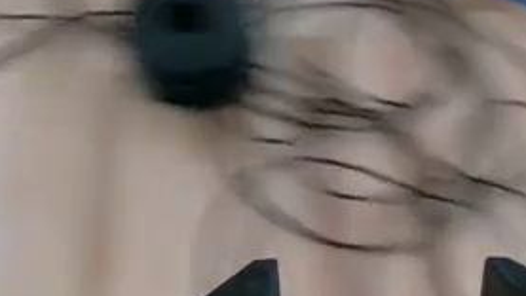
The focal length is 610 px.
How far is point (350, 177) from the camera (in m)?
0.32
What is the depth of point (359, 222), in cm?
30.5
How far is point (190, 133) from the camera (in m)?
0.32
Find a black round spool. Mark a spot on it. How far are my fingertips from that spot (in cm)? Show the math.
Where the fingertips would meet: at (384, 289), depth ≈ 10.9 cm
Black round spool: at (188, 31), depth ≈ 31.3 cm
Forward = object depth - fingertip depth = 31.3 - 10.9 = 20.4 cm
Right of the fingertips ≈ -8.0 cm
Down from the fingertips ≈ -9.8 cm
Straight-line distance = sqrt(forward^2 + right^2 + down^2) = sqrt(20.4^2 + (-8.0)^2 + (-9.8)^2) = 24.0 cm
